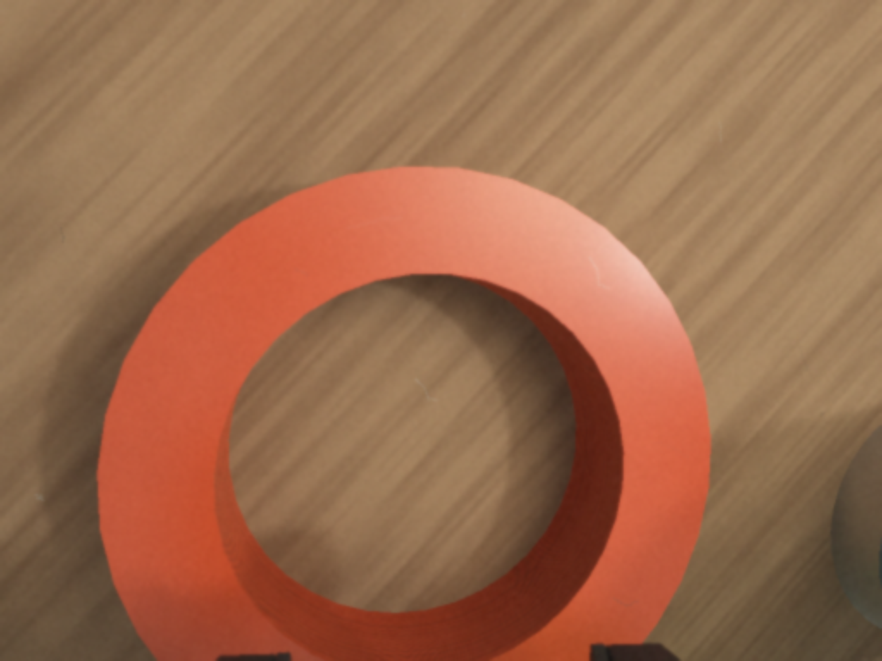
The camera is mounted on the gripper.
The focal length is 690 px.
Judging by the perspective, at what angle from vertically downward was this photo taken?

13 degrees.

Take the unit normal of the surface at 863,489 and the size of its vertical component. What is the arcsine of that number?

0 degrees.

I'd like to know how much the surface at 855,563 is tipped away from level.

90 degrees.

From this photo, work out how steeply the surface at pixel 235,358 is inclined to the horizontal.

0 degrees.

